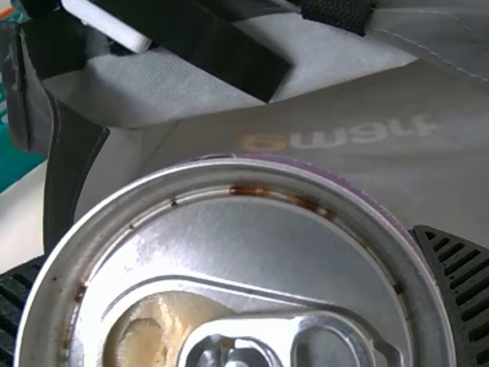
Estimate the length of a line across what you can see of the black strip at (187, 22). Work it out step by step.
Actual size ≈ 2.3 cm
Endpoints: (170, 50), (199, 4)
Size in pixels = √((199 - 170)² + (50 - 4)²) = 54 px
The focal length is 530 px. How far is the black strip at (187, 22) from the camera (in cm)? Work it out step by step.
Distance = focal length · actual size / size in pixels = 530 · 2.3 / 54 = 22.6 cm
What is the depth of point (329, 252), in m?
0.076
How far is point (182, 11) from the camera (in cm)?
21.6
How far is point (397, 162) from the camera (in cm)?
47.5
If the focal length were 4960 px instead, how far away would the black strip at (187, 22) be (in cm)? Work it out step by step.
Distance = focal length · actual size / size in pixels = 4960 · 2.3 / 54 = 211.3 cm
